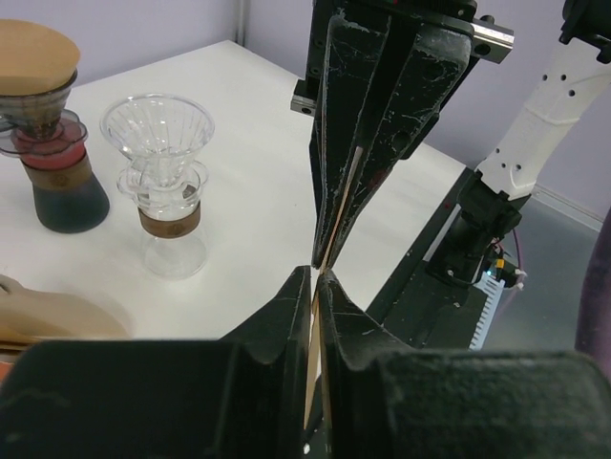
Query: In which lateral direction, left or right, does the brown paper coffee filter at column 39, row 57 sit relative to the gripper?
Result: left
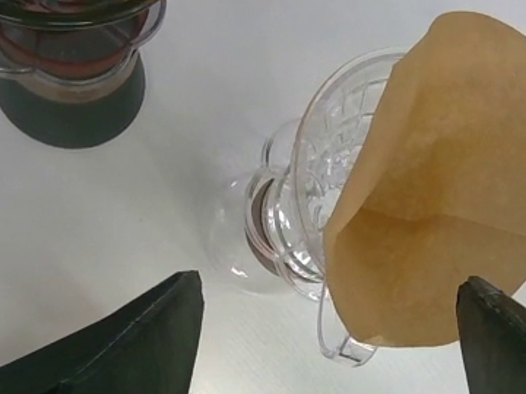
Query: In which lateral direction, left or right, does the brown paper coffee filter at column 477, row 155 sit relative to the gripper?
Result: right
